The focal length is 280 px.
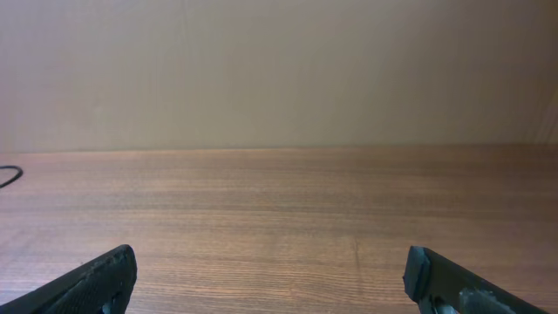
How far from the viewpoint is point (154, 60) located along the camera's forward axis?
1.908 ft

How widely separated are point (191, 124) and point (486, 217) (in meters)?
0.567

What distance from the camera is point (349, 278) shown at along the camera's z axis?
0.311m

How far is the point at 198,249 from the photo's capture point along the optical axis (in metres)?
0.364

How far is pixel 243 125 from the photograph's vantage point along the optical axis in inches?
24.81

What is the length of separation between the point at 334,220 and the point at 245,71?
349 mm

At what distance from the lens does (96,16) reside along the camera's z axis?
0.551 metres

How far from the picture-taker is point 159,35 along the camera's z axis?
21.97 inches

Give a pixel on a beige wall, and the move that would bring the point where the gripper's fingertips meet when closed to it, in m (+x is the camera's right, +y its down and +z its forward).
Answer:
(279,71), offset (0.007, -0.207, 0.477)

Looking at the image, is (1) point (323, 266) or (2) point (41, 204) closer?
(1) point (323, 266)

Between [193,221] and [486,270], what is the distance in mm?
371

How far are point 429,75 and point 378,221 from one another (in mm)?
336

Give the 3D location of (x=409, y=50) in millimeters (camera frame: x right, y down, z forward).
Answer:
(254, -202, 536)

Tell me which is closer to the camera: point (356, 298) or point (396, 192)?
point (356, 298)

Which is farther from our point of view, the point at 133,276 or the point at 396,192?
the point at 396,192

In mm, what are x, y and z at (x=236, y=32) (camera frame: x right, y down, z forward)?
(-76, -239, 545)

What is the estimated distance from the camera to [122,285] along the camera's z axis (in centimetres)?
8.6

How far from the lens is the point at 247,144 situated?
65.0 cm
